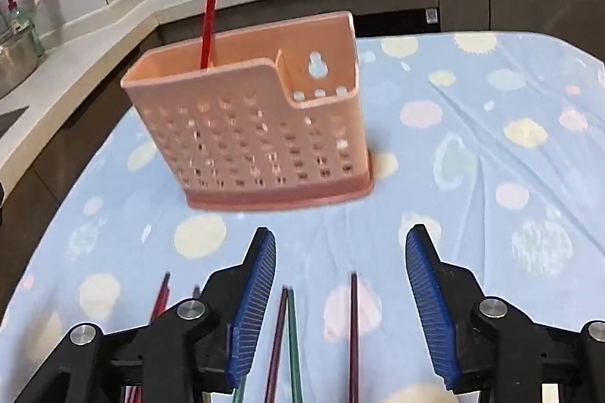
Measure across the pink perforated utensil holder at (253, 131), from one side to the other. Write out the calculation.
Actual span: about 16.1 cm
Edges: (234, 29), (260, 210)
Apparent span = sqrt((260 - 234)^2 + (210 - 29)^2) = 183 px
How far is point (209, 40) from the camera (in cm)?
29.0
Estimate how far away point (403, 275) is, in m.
0.26
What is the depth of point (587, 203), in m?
0.27
